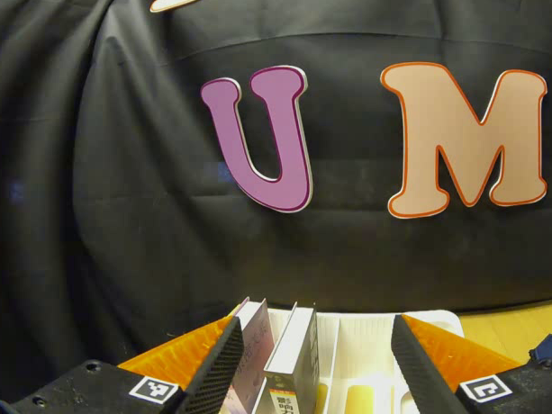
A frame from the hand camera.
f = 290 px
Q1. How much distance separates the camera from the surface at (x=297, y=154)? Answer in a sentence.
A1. I'd estimate 0.53 m.

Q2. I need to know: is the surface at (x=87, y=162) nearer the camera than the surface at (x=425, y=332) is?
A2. No.

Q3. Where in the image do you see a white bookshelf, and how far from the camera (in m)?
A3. (x=364, y=371), 0.40 m

